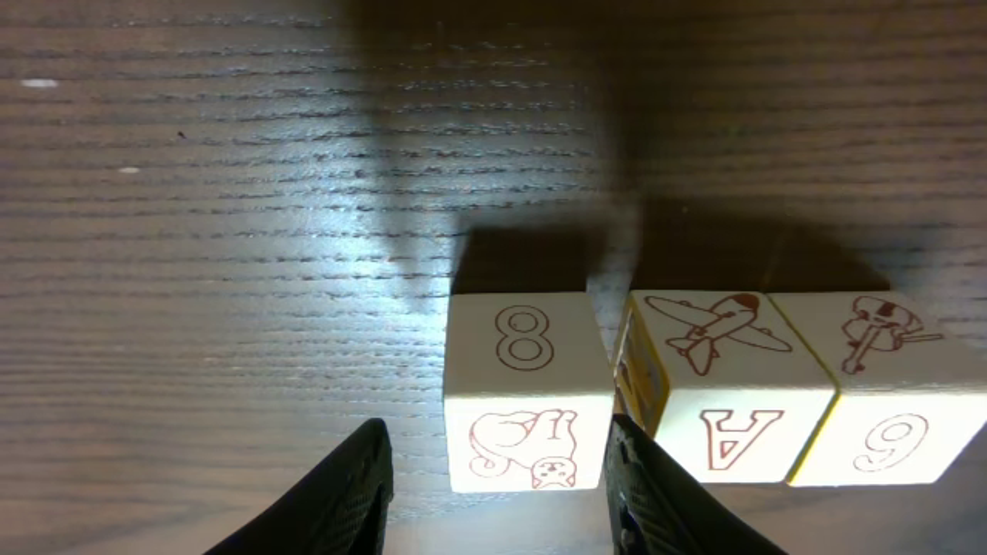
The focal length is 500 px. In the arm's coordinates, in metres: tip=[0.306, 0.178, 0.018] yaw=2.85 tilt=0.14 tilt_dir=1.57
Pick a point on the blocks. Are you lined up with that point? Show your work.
Blocks: at (525, 392)
Where the gripper would land: (487, 459)
Offset right in the image ≈ 0.006 m
Offset up in the image ≈ 0.018 m
Image right, in the arm's axes = (cos(yaw), sin(yaw)) = (cos(2.85), sin(2.85)) = (-0.958, 0.287)
Image up, in the arm's axes = (-sin(yaw), cos(yaw)) = (-0.287, -0.958)
Move = offset right * image right + offset up * image up = 0.006 * (-0.958, 0.287) + 0.018 * (-0.287, -0.958) = (-0.011, -0.016) m
Goal = tip + move = (0.306, 0.178) + (-0.011, -0.016) = (0.295, 0.162) m
Length of the move = sqrt((-0.011)^2 + (-0.016)^2) = 0.019 m
Lined up (within 0.02 m)? 0.019 < 0.02, so yes
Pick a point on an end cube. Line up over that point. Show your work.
End cube: at (895, 387)
Where the gripper would land: (487, 459)
Offset right in the image ≈ 0.072 m
Offset up in the image ≈ 0.016 m
Image right, in the arm's axes = (cos(yaw), sin(yaw)) = (cos(2.85), sin(2.85)) = (-0.958, 0.287)
Image up, in the arm's axes = (-sin(yaw), cos(yaw)) = (-0.287, -0.958)
Move = offset right * image right + offset up * image up = 0.072 * (-0.958, 0.287) + 0.016 * (-0.287, -0.958) = (-0.074, 0.005) m
Goal = tip + move = (0.306, 0.178) + (-0.074, 0.005) = (0.232, 0.183) m
Length of the move = sqrt((-0.074)^2 + 0.005^2) = 0.074 m
Lined up already (within 0.02 m)? 0.074 >= 0.02, so no
